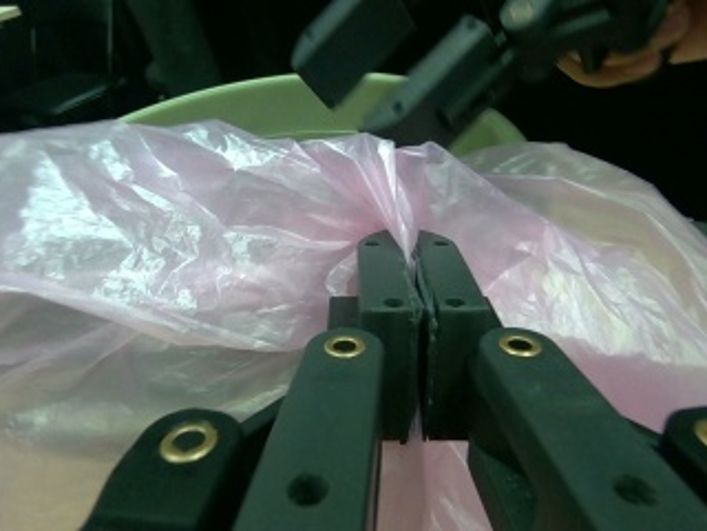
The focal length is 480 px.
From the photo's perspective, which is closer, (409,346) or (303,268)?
(409,346)

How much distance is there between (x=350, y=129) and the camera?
0.277 metres

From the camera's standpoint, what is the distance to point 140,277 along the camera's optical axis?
0.104 meters

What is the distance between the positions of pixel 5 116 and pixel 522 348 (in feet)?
6.905

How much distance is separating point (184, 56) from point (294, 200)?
54.42 inches

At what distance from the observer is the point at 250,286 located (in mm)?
104

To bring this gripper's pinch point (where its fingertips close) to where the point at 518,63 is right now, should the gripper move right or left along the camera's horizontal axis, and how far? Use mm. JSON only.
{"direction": "right", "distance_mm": 33}

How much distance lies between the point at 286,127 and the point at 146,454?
245 millimetres

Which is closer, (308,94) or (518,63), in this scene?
(518,63)

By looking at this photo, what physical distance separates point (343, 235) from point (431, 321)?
1.28 inches

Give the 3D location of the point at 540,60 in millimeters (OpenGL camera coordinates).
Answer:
(52, 57, -132)

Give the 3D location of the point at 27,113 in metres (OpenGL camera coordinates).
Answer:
(-1.083, 0.504, -1.607)

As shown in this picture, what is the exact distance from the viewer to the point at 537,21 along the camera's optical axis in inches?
4.83

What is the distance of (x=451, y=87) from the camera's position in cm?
12.0

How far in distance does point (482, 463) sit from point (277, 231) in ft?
0.207

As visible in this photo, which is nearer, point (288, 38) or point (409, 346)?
point (409, 346)

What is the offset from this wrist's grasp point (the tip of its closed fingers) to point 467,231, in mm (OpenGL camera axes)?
(16, 16, -4)

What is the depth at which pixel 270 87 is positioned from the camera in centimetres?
26.7

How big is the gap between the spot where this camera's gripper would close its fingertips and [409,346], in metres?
0.033

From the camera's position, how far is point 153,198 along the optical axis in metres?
0.114

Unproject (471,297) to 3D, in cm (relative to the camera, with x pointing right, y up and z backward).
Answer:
(2.1, -0.6, -8.3)

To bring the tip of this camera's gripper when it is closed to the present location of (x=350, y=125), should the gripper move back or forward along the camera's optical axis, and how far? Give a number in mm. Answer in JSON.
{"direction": "forward", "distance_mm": 163}

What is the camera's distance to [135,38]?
1672 millimetres

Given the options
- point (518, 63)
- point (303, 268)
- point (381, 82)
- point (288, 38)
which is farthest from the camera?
point (288, 38)

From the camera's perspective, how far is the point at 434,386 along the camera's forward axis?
0.083 m

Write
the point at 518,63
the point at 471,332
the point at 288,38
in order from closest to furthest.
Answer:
the point at 471,332 < the point at 518,63 < the point at 288,38

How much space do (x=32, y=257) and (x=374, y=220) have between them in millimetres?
74
